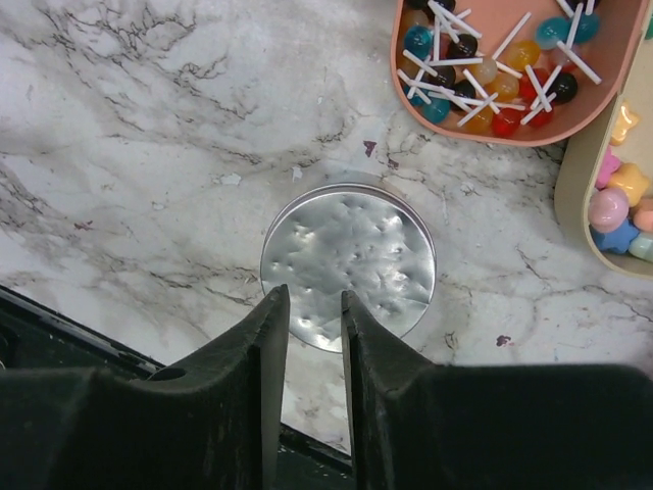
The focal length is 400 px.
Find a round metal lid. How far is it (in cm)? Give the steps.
Position in the image: (352, 237)
Edge pixels: (264, 287), (431, 243)
Apparent size = sqrt((431 - 264)^2 + (287 - 243)^2) = 173 px
Actual size ≈ 8.2 cm
Depth = focal length * actual size / apparent size = 400 * 8.2 / 173 = 19.0 cm
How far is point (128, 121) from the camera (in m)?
0.246
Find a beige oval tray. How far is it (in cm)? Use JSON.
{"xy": [586, 150], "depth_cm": 19.2}
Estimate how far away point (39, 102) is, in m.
0.248
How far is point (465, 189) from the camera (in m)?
0.236
